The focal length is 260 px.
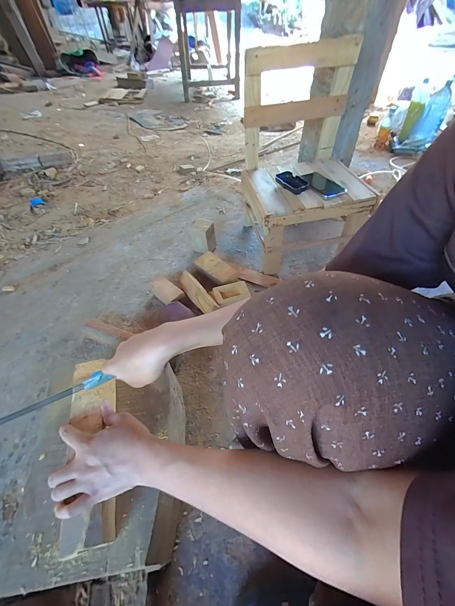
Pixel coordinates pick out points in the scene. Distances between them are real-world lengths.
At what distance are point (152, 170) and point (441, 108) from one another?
1623mm

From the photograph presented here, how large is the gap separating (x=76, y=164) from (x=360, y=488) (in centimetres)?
198.9

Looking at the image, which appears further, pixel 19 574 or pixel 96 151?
pixel 96 151

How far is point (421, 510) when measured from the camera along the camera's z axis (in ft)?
0.44

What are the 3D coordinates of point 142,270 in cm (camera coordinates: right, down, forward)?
(-30.0, -11.4, 90.5)

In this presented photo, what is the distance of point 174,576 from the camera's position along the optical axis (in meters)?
0.42

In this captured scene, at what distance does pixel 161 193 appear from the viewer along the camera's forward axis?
1305 millimetres

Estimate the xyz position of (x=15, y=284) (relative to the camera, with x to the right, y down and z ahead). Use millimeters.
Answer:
(-740, -65, 897)

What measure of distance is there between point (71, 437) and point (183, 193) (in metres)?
1.17

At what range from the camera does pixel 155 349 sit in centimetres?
30.6

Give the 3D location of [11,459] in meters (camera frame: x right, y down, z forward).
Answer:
(-0.454, 0.331, 0.542)

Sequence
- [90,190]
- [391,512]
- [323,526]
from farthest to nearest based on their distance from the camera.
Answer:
[90,190] > [323,526] > [391,512]

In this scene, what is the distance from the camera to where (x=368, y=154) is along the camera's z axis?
4.929 ft

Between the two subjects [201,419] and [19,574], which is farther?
[201,419]

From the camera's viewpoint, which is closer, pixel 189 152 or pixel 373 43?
pixel 373 43

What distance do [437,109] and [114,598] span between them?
2.22 metres

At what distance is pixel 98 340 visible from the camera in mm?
712

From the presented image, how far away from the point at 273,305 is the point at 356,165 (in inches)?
63.85

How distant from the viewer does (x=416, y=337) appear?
6.02 inches

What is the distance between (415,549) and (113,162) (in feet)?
6.41

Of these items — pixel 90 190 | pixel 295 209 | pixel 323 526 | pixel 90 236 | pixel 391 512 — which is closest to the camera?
pixel 391 512

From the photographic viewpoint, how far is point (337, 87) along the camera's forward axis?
2.420ft

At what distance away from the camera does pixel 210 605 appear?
1.297ft
